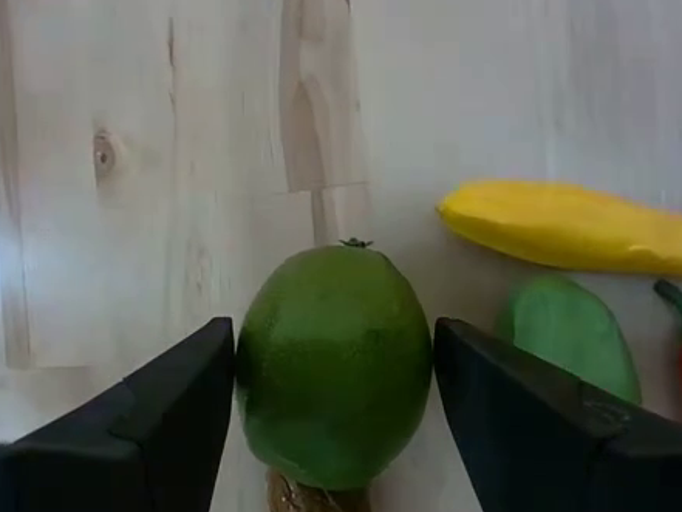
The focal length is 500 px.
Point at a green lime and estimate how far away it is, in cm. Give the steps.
Location: (334, 365)
Edge pixels: (334, 246), (334, 489)
Apparent size = 489 − 246 = 243 px
Actual size ≈ 5.1 cm
Distance = focal length × actual size ÷ apparent size = 500 × 5.1 ÷ 243 = 10.5 cm
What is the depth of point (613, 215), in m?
0.104
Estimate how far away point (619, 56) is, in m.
0.116
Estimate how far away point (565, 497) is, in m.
0.064
